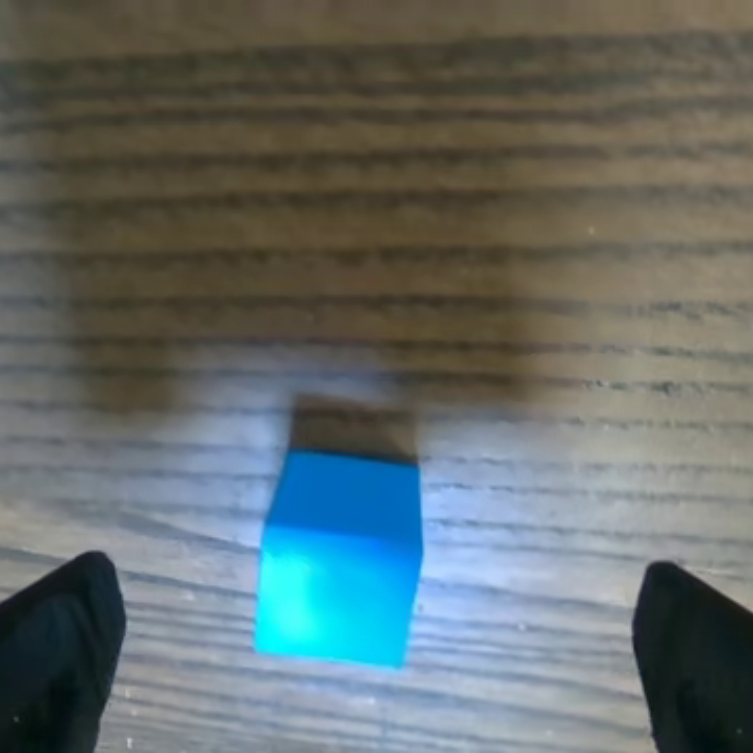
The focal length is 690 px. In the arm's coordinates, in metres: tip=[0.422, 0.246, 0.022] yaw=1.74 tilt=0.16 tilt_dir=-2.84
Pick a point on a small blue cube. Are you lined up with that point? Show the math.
Small blue cube: pixel (341, 555)
Spot straight below the gripper: (377, 553)
Error right in the image ≈ -0.005 m
Error up in the image ≈ 0.000 m
Image right, in the arm's axes = (cos(yaw), sin(yaw)) = (cos(1.74), sin(1.74)) = (-0.168, 0.986)
Image up, in the arm's axes = (-sin(yaw), cos(yaw)) = (-0.986, -0.168)
Move = error right × image right + error up × image up = -0.005 × (-0.168, 0.986) + 0.000 × (-0.986, -0.168) = (0.001, -0.005) m
Goal = tip + move = (0.422, 0.246) + (0.001, -0.005) = (0.423, 0.241) m
Length of the move = √(0.001² + (-0.005)²) = 0.005 m
Lined up (within 0.02 m)? 0.005 < 0.02, so yes
